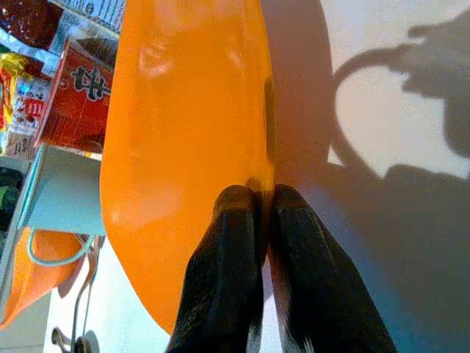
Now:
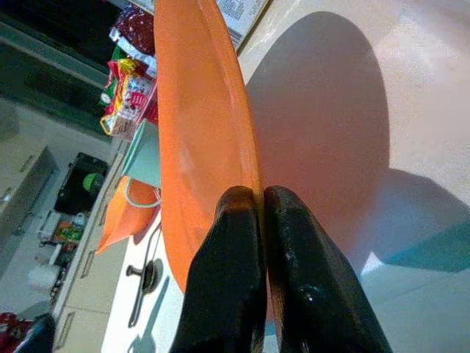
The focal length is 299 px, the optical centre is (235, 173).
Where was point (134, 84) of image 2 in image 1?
[26, 89]
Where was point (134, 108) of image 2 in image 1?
[32, 120]
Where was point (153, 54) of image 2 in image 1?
[46, 48]
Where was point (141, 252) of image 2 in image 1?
[69, 313]
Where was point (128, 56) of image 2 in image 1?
[11, 51]
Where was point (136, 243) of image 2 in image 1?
[61, 295]
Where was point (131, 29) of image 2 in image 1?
[5, 12]
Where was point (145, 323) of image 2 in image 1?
out of view
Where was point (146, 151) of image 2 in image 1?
[51, 192]
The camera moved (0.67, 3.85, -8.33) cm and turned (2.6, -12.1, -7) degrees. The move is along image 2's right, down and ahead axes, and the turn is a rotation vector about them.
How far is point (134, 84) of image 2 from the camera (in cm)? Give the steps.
In image 1: (26, 89)
Lens distortion: small
Corrected for the turn = (26, 89) rotated by (-2.6, 12.1, 7) degrees = (120, 93)
Shift in x = 120 − 134 = -14 px
Pixels from centre = 120 − 235 = -115 px
Depth = (focal length × move right − pixels from centre × move ahead) / shift = (299 × 0.67 − (-115) × (-8.33)) / (-14) = (200.33 − 957.95) / (-14) = -757.62 / (-14) = 54.1 cm
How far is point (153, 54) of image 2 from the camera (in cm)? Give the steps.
In image 1: (46, 48)
Lens distortion: small
Corrected for the turn = (46, 48) rotated by (-2.6, 12.1, 7) degrees = (141, 59)
Shift in x = 141 − 153 = -12 px
Pixels from centre = 141 − 235 = -94 px
Depth = (focal length × move right − pixels from centre × move ahead) / shift = (299 × 0.67 − (-94) × (-8.33)) / (-12) = (200.33 − 783.02) / (-12) = -582.69 / (-12) = 48.6 cm
